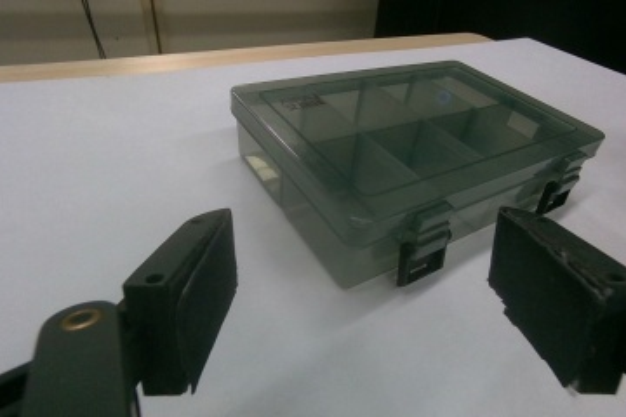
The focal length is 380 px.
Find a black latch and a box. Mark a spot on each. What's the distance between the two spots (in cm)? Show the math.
Black latch: pixel (428, 238), depth ≈ 17.0 cm
Box: pixel (428, 178), depth ≈ 17.7 cm
Difference in the image plane ≈ 2.8 cm
Depth difference = 17.7 - 17.0 = 0.7 cm
Total distance = sqrt(difference in the image plane^2 + depth difference^2) = sqrt(2.8^2 + 0.7^2) = 2.9 cm
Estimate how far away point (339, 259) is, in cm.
17.0
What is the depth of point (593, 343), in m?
0.067
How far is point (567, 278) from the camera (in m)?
0.072
